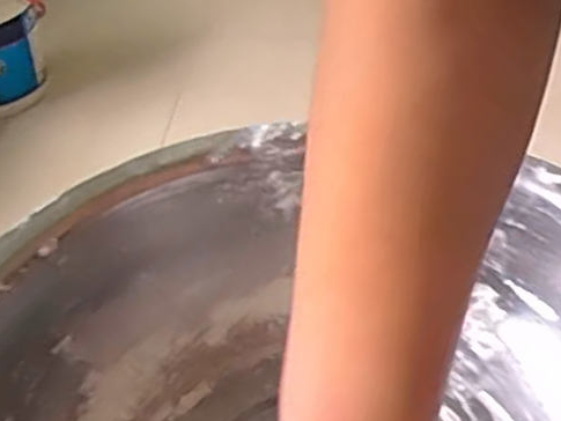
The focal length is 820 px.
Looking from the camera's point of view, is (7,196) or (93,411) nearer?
(93,411)

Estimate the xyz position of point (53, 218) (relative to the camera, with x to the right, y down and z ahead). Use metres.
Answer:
(-0.111, 0.003, 0.414)

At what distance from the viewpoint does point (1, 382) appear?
38.3cm

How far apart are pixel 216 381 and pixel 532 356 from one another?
171 millimetres

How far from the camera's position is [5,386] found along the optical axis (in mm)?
384

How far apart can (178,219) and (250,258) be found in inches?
1.92

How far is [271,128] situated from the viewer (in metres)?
0.449

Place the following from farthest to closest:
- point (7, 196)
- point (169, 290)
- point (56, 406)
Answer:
point (7, 196), point (169, 290), point (56, 406)

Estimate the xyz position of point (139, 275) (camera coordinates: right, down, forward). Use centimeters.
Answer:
(-7.4, 3.4, 44.5)

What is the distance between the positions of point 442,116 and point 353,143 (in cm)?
3.1

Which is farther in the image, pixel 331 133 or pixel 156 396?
pixel 156 396

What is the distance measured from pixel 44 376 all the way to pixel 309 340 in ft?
0.556

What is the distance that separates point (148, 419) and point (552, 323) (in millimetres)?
216

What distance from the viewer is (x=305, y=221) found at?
11.94 inches

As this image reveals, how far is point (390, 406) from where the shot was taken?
0.930 ft

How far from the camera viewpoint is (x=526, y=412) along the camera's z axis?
0.422 m

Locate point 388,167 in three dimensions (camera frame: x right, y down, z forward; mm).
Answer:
(35, -14, 267)

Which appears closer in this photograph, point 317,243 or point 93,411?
point 317,243

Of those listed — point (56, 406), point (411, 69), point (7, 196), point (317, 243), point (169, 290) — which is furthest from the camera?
point (7, 196)

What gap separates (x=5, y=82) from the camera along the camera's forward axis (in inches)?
63.31

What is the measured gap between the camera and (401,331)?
0.278 m

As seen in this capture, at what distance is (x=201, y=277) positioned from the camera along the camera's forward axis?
1.515ft

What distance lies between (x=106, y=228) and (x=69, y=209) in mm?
21
